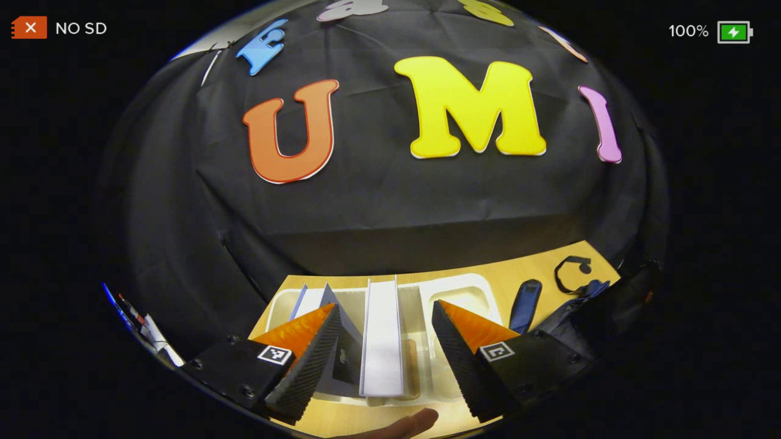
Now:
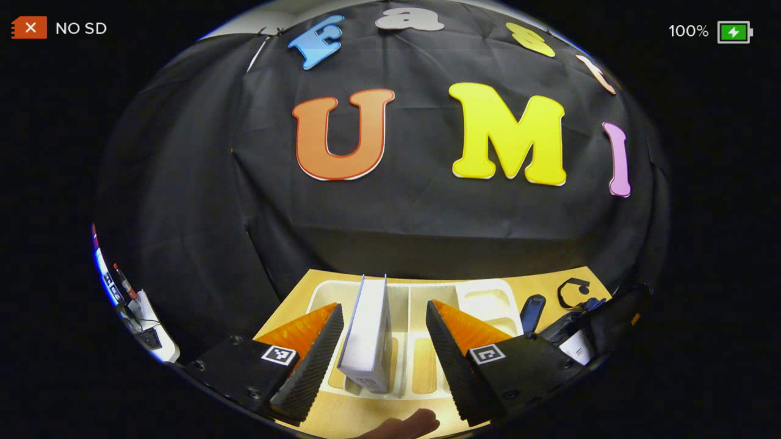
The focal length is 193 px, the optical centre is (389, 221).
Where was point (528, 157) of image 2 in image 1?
[497, 127]
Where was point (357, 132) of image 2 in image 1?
[305, 128]
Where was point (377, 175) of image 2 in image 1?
[331, 169]
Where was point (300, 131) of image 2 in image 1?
[251, 137]
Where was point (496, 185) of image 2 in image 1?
[464, 162]
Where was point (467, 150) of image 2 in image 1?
[423, 127]
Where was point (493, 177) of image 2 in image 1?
[459, 153]
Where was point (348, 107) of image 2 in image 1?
[293, 105]
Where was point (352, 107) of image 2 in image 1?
[298, 104]
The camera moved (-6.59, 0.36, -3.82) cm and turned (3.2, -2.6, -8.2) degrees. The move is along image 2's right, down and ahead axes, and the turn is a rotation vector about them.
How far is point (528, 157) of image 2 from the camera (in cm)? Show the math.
Same point in image 1: (497, 127)
Lens distortion: too large to triangulate
Depth by eye ~ 37.2 cm
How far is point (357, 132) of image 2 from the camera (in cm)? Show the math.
Same point in image 1: (305, 128)
Lens distortion: too large to triangulate
Depth by eye ~ 44.4 cm
